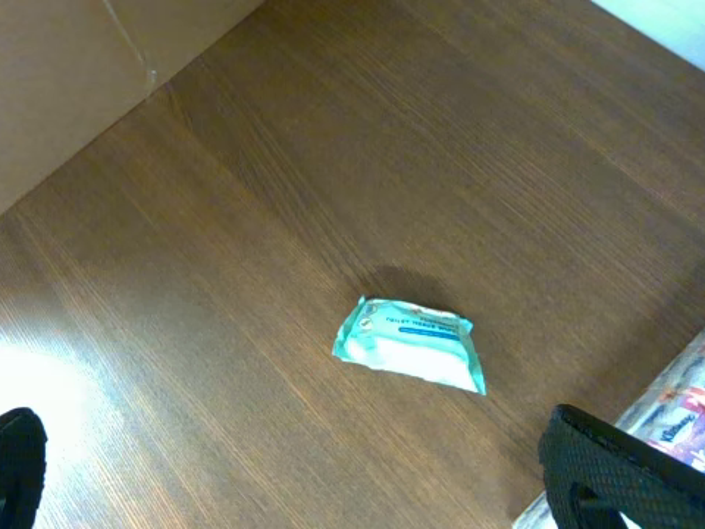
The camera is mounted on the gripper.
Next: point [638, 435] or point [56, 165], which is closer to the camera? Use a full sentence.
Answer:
Between point [638, 435] and point [56, 165], the one more in the foreground is point [638, 435].
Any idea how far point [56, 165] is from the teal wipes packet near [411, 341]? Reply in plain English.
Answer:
Straight-line distance, point [56, 165] to the teal wipes packet near [411, 341]: 0.424 m.
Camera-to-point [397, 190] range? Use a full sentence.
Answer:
Point [397, 190] lies at roughly 0.487 m from the camera.
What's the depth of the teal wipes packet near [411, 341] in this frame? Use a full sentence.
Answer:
Relative to the camera, the teal wipes packet near [411, 341] sits at a depth of 0.393 m.
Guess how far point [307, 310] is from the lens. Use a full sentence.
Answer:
In camera coordinates, point [307, 310] has a depth of 0.452 m.
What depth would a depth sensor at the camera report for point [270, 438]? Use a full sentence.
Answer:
The estimated depth of point [270, 438] from the camera is 0.419 m.
